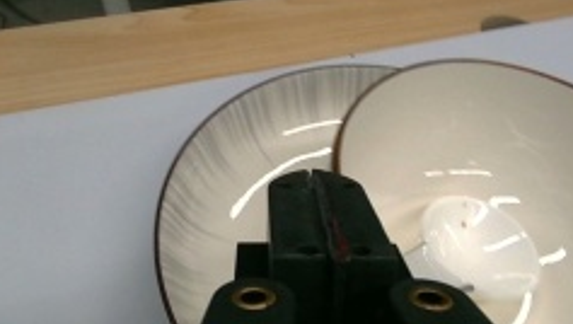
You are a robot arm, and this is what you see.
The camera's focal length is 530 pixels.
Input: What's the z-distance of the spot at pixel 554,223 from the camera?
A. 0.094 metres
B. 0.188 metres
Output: B
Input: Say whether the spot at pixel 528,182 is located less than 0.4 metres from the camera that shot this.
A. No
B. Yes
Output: B
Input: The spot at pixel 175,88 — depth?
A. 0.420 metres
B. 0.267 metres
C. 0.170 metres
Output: B
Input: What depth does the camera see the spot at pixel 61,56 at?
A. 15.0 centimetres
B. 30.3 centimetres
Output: B
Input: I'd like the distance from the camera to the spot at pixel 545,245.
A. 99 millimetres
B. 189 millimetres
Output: B
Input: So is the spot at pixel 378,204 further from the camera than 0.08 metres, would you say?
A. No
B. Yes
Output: B
